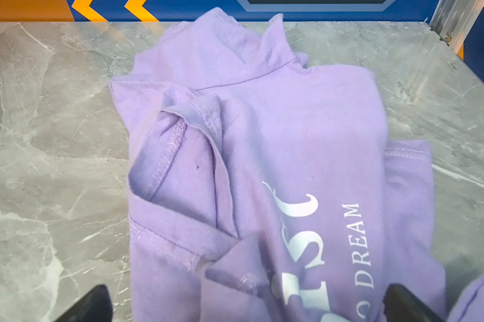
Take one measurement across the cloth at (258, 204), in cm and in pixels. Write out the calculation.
Actual span: about 20.8 cm
Edges: (129, 216), (432, 189)
Apparent span = sqrt((432 - 129)^2 + (216 - 189)^2) = 304 px
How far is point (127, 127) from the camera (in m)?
0.249
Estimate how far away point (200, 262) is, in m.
0.146
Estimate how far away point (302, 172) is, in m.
0.197
